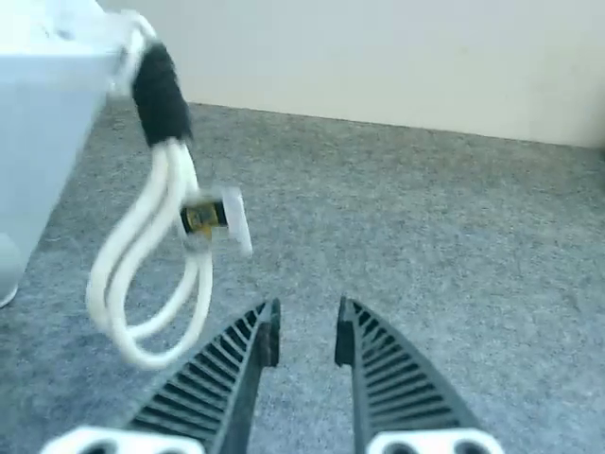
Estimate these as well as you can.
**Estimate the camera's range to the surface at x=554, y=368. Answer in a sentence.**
The estimated depth of the surface at x=554, y=368 from the camera is 0.255 m.

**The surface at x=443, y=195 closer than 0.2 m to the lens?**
No

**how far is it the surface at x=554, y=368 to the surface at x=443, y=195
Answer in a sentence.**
The direct distance between the surface at x=554, y=368 and the surface at x=443, y=195 works out to 0.169 m.

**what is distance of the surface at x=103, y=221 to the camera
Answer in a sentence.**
The camera depth at the surface at x=103, y=221 is 0.317 m.

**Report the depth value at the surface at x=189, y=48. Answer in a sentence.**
The surface at x=189, y=48 lies at roughly 0.433 m from the camera.

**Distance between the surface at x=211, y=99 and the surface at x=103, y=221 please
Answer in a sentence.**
Going straight from the surface at x=211, y=99 to the surface at x=103, y=221 covers 0.206 m.

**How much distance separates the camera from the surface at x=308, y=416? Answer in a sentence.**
The camera depth at the surface at x=308, y=416 is 0.222 m.

